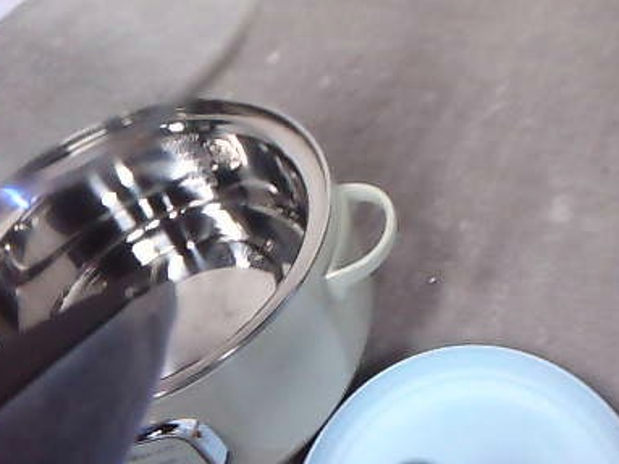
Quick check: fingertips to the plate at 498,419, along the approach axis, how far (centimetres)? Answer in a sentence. The forward distance from the fingertips along the approach axis to the plate at 498,419 is 23.9 centimeters.
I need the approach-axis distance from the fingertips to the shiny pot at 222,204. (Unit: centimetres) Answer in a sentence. Only counting the approach direction, the shiny pot at 222,204 is forward of the fingertip plane by 36.4 centimeters.
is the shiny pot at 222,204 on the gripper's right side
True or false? False.
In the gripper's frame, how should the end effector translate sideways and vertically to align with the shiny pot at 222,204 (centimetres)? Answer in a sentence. The alignment correction needed for the shiny pot at 222,204 in the tool frame is 13.3 centimeters to the left and 16.5 centimeters down.
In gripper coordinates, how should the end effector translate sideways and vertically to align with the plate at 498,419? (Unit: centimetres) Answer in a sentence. To line the gripper up with the plate at 498,419 in its own frame, it should move 5.7 centimeters to the right and 25.0 centimeters down.
